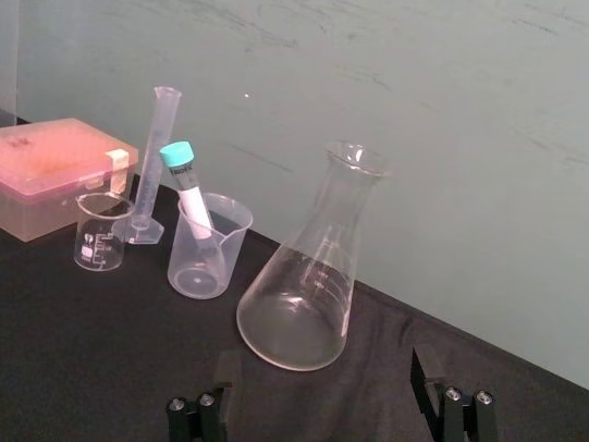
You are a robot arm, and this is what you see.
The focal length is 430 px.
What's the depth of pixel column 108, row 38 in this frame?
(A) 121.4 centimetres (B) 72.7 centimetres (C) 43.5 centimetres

(B)

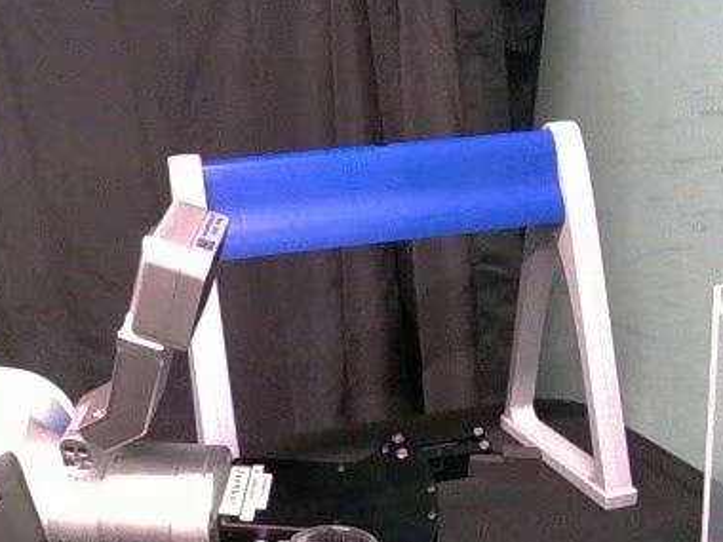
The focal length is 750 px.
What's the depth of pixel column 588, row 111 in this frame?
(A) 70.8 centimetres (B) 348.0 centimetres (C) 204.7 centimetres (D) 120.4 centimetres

(D)

